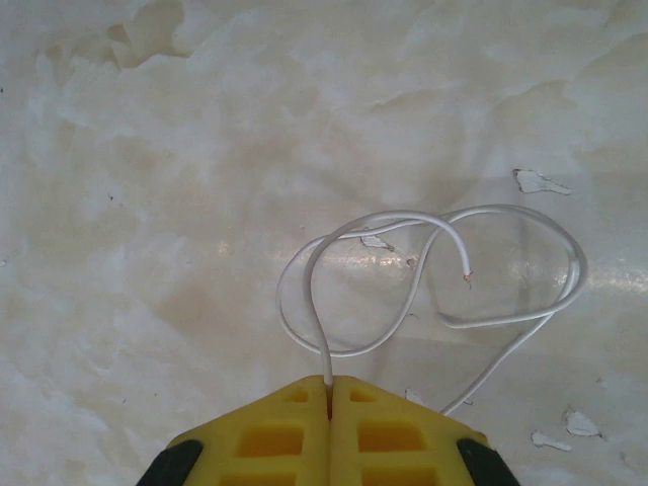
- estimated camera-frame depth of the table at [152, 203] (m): 0.162
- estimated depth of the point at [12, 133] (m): 0.188
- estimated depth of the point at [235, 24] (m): 0.152
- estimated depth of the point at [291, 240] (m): 0.143
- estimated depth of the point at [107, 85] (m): 0.171
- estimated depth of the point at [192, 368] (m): 0.155
